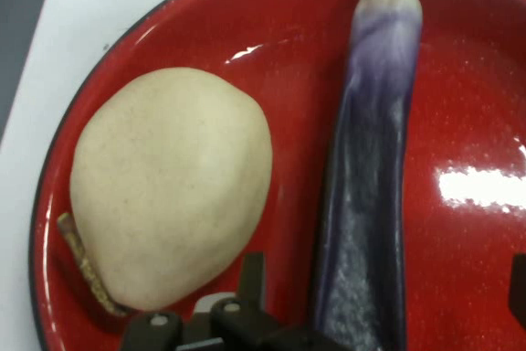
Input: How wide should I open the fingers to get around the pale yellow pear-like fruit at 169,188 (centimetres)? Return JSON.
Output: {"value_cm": 8.5}
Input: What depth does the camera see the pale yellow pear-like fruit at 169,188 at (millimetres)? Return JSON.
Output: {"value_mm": 190}
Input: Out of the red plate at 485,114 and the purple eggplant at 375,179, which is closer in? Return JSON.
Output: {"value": "purple eggplant"}
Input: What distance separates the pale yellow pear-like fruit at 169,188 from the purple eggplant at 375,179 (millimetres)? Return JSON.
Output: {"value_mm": 77}
